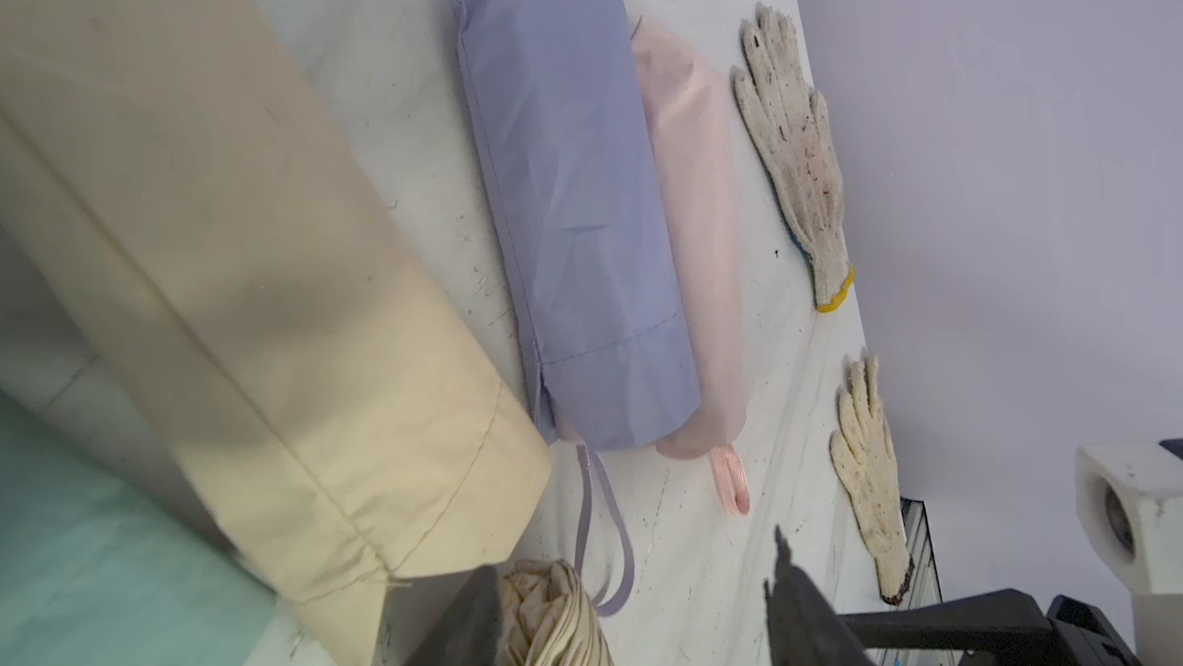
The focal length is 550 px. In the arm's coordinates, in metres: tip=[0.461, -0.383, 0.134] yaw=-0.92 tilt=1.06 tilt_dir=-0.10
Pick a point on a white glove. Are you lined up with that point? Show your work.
White glove: pixel (780, 105)
Going straight down, the gripper lands at: (431, 540)
Offset right in the picture: about 0.271 m
Offset up in the picture: about 0.244 m
Picture right, in the arm's axes = (cos(yaw), sin(yaw)) = (cos(-0.92), sin(-0.92)) = (0.606, -0.796)
Picture up, in the arm's axes = (-sin(yaw), cos(yaw)) = (0.796, 0.606)
Move = offset right * picture right + offset up * picture up = 0.271 * (0.606, -0.796) + 0.244 * (0.796, 0.606) = (0.358, -0.068) m
Target = tip + move = (0.461, -0.383) + (0.358, -0.068) = (0.819, -0.451) m
Length of the move = sqrt(0.358^2 + (-0.068)^2) = 0.364 m
Lined up (within 0.02 m)? 0.364 >= 0.02, so no
